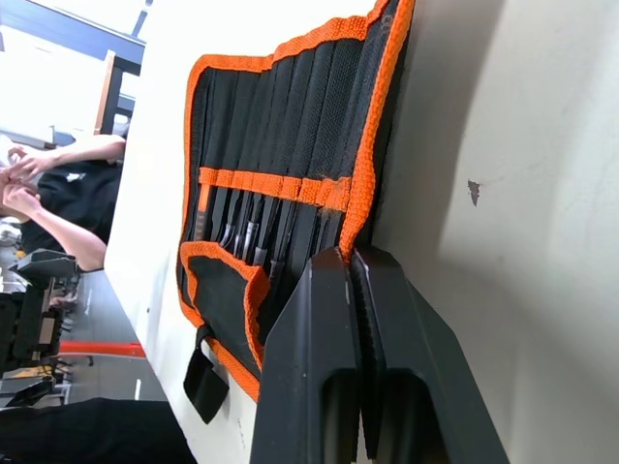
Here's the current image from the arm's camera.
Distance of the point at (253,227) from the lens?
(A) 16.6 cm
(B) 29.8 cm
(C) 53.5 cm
A

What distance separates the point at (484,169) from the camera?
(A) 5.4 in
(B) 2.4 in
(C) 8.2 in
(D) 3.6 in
D

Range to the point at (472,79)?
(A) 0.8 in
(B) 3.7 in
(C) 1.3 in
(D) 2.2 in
B

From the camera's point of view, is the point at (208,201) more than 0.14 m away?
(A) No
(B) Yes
B

